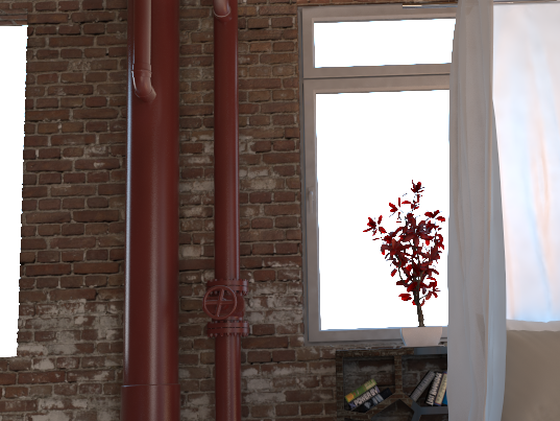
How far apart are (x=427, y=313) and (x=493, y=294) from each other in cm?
198

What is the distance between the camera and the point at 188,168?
475 cm

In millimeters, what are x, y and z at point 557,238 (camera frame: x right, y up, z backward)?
(1001, -101, -3244)

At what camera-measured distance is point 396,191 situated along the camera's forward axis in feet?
15.5

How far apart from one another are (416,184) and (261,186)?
80 centimetres

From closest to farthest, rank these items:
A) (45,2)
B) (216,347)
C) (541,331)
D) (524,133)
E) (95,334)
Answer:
(541,331) < (524,133) < (216,347) < (95,334) < (45,2)

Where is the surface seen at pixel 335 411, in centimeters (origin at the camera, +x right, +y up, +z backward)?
(28, -98, -446)

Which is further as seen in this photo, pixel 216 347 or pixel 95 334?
pixel 95 334

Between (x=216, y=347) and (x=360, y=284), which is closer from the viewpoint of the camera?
(x=216, y=347)

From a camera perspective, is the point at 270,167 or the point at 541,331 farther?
the point at 270,167

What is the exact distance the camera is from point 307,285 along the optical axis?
187 inches

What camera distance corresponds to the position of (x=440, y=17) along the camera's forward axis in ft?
16.0

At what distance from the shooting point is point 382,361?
14.7ft

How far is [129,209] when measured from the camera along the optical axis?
4.45 meters

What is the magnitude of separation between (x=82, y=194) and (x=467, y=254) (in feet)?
7.88

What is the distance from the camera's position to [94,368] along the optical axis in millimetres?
4611

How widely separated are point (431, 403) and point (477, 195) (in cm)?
155

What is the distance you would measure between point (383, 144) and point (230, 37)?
950 millimetres

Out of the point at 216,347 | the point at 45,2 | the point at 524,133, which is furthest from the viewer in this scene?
the point at 45,2

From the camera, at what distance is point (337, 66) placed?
4.88m

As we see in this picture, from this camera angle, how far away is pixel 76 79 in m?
4.89

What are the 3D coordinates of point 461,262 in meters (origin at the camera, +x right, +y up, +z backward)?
(0.62, -0.18, -3.08)

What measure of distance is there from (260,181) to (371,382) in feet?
3.92
